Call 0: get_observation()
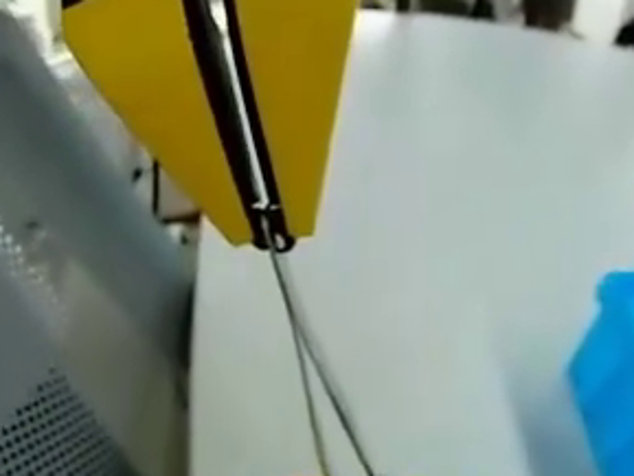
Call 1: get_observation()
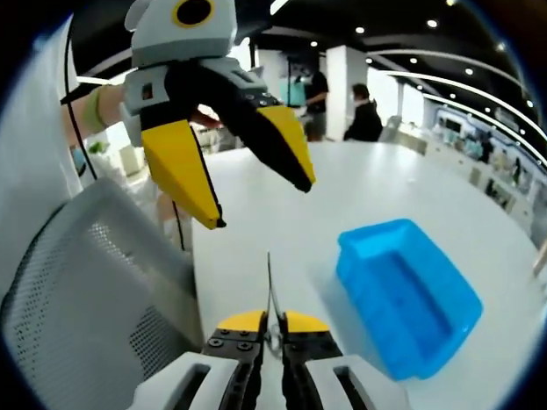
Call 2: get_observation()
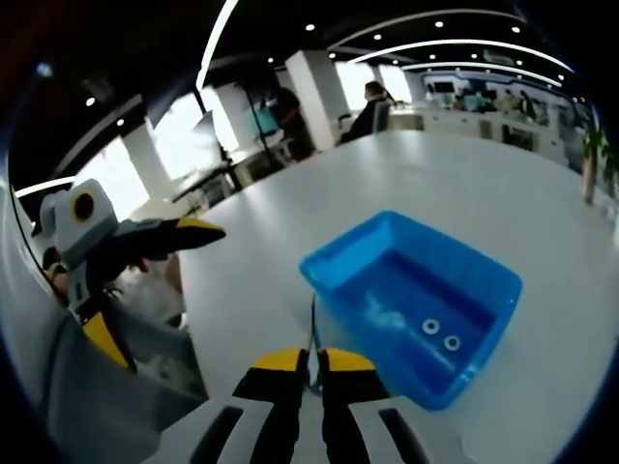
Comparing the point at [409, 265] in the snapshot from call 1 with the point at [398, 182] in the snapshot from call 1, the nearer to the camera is the point at [409, 265] in the snapshot from call 1.
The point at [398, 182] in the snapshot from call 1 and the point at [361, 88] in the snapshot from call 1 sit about 159.2 cm from each other.
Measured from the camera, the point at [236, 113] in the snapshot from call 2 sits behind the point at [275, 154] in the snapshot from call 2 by 100.9 cm.
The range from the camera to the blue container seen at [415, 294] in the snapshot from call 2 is 18.5 cm.
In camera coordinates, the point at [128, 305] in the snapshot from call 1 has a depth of 13.0 cm.
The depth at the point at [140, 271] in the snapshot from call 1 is 16.5 cm.
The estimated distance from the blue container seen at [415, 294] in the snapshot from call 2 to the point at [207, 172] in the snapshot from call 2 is 89.0 cm.
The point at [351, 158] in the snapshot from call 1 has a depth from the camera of 61.0 cm.
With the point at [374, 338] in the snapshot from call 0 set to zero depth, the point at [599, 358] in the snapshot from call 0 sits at -4.6 cm.
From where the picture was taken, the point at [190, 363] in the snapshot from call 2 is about 19.9 cm away.
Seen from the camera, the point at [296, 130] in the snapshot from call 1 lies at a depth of 8.9 cm.
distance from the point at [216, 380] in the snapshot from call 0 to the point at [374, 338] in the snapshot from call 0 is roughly 7.1 cm
